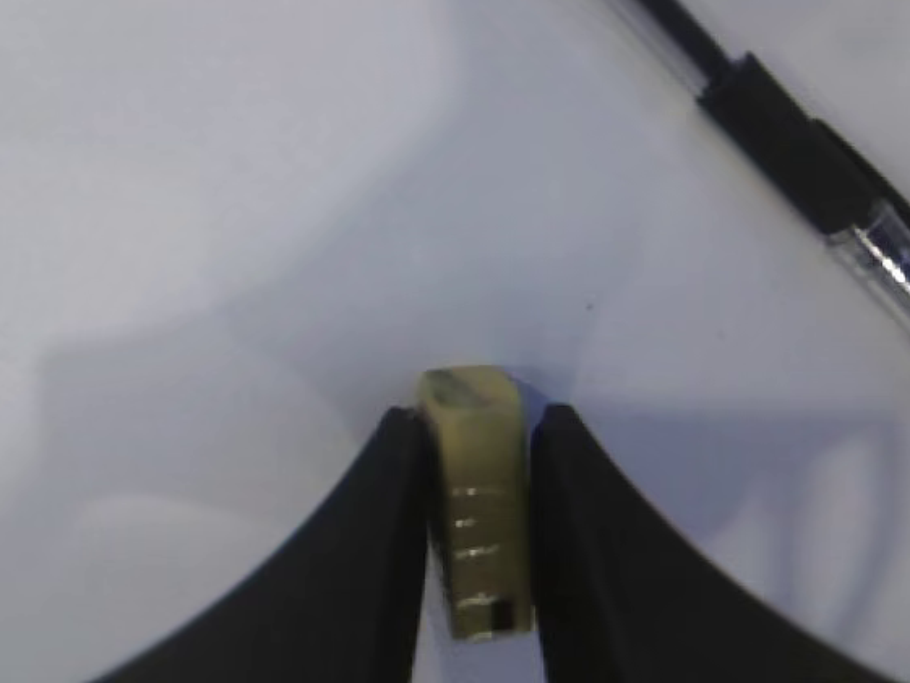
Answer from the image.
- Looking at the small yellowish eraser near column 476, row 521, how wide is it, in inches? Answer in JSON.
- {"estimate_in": 0.4}
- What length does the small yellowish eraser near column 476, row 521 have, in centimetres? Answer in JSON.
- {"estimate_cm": 3.6}
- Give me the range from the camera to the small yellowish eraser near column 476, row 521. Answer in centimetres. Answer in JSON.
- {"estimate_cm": 10.4}
